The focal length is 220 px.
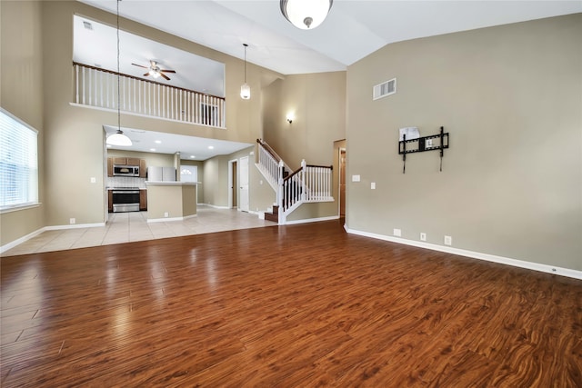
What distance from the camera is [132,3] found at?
4.91 m

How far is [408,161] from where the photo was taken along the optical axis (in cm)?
387

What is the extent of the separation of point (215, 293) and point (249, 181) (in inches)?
246

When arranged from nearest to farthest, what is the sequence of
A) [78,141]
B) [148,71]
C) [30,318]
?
[30,318], [78,141], [148,71]

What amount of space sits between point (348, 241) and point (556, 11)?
3.93 m

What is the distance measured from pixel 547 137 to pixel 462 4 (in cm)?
192

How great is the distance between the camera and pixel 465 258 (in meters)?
3.15

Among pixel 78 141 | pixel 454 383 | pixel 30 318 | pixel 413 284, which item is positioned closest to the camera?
pixel 454 383

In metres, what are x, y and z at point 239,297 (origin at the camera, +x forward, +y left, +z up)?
(2.03, 0.47, -0.95)

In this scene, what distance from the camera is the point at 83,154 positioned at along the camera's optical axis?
16.9 ft

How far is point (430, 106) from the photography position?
359cm

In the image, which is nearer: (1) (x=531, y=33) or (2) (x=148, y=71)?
(1) (x=531, y=33)

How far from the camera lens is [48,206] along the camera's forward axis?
4.85m

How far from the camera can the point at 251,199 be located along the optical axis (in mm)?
8086

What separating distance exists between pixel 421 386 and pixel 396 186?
340 centimetres

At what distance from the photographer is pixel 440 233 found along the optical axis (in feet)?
11.6

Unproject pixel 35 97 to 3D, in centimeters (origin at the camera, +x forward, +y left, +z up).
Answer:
(429, 496, 187)

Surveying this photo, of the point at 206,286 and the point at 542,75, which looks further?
the point at 542,75

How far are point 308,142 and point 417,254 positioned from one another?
17.4 feet

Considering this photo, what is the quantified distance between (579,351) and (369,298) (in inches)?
49.2

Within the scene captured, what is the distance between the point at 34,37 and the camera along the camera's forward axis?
4.29 metres

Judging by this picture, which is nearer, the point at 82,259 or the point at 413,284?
the point at 413,284

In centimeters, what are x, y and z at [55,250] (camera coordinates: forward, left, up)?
(340, 361, -87)
